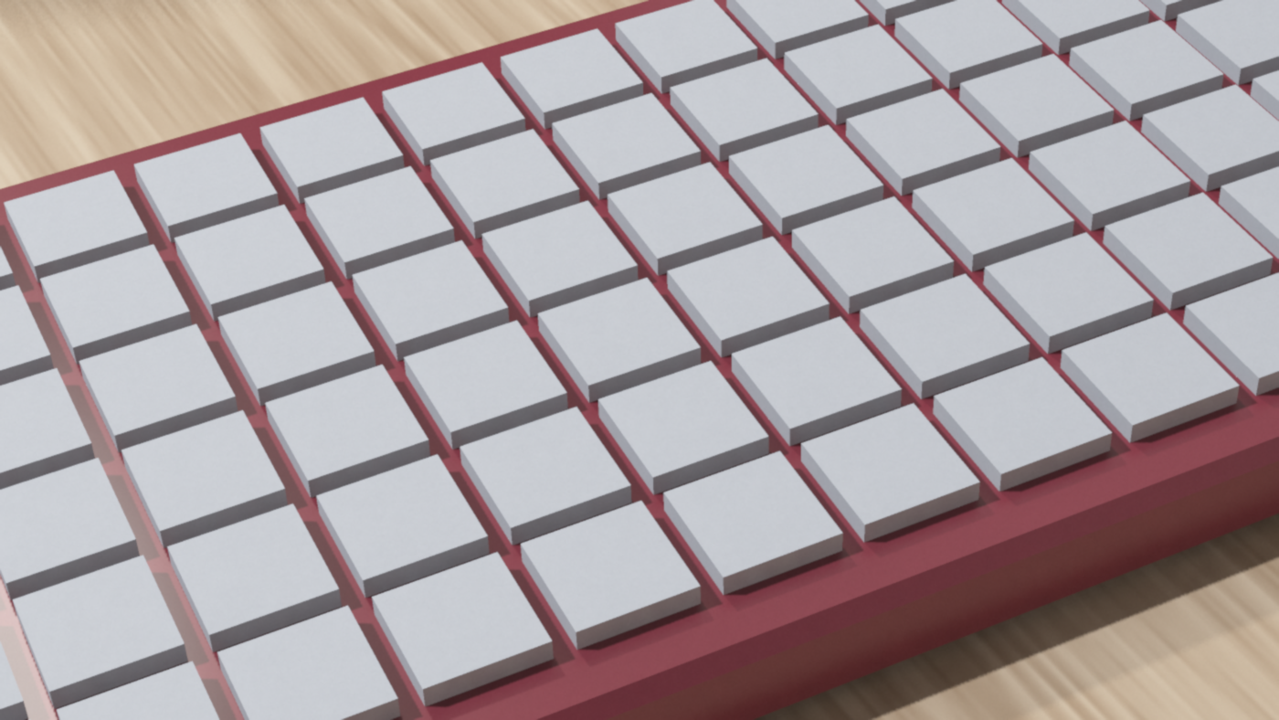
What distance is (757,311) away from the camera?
0.333 meters

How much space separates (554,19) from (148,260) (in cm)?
9.9

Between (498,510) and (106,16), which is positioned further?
(106,16)

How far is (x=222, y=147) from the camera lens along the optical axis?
1.195ft

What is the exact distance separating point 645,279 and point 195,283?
61 mm

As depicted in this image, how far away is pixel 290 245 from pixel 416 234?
17 mm

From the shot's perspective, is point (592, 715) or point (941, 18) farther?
point (941, 18)

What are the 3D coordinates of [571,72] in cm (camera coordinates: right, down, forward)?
(-1.0, -4.3, 37.6)

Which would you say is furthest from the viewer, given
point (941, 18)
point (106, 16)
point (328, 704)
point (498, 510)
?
point (106, 16)

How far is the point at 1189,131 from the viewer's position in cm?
36.0

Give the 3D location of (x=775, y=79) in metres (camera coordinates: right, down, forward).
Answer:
(0.020, -0.041, 0.373)

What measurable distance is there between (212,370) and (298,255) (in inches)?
0.98

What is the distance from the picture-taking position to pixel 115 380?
12.86 inches

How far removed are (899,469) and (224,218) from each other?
0.106 metres

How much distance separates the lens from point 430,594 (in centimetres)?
29.7

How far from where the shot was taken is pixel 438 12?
0.419 meters

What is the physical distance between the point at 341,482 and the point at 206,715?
0.041 metres

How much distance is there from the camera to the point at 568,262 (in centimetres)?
34.2

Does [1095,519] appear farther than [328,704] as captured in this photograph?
Yes

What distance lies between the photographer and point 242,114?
39.9cm

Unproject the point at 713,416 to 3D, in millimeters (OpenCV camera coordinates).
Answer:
(9, 7, 318)

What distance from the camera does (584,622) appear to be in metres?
0.292

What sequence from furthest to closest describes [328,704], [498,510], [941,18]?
[941,18], [498,510], [328,704]
